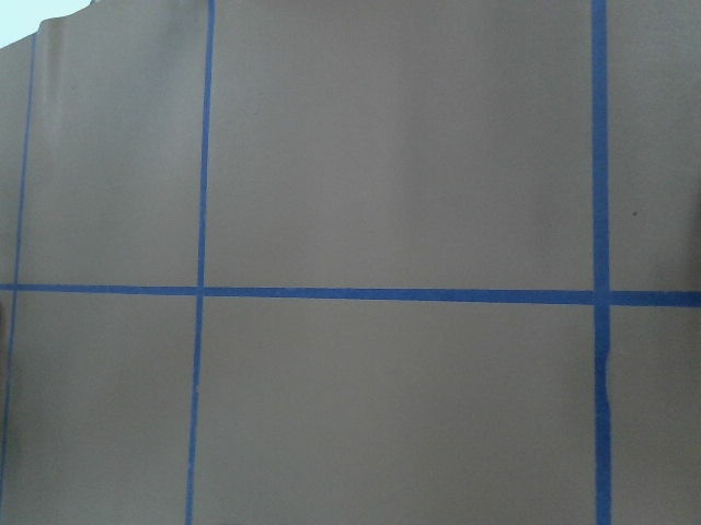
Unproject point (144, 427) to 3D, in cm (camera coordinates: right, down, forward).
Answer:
(-23.7, 19.0, 57.8)

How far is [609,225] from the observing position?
346 mm

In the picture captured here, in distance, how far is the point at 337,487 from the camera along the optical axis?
1.444 feet

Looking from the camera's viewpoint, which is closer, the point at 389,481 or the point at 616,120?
the point at 616,120

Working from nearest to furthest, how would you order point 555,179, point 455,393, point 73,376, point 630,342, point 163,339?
point 630,342 < point 555,179 < point 455,393 < point 163,339 < point 73,376

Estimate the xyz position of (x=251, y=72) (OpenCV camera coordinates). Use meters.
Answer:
(-0.106, -0.199, 0.535)

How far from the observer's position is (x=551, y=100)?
373mm

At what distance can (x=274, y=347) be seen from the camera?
490 millimetres

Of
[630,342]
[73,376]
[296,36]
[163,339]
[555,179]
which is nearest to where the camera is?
[630,342]

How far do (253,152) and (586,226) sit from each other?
12.90 inches

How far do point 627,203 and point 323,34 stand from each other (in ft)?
1.037

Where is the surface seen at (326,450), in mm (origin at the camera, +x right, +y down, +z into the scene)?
(-22, 168, 449)

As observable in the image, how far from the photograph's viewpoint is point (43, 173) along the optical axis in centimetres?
73.9

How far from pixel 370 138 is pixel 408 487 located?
29.6 cm

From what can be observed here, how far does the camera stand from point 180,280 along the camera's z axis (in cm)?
56.7

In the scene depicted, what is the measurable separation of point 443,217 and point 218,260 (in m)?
0.253

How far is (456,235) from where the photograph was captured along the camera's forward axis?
1.322 ft

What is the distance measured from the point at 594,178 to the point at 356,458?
29.2 centimetres

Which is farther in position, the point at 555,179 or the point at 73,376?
the point at 73,376

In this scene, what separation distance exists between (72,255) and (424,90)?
1.718ft

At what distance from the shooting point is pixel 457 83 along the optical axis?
1.356ft

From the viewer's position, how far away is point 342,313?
1.484 feet

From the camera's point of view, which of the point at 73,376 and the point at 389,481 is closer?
the point at 389,481
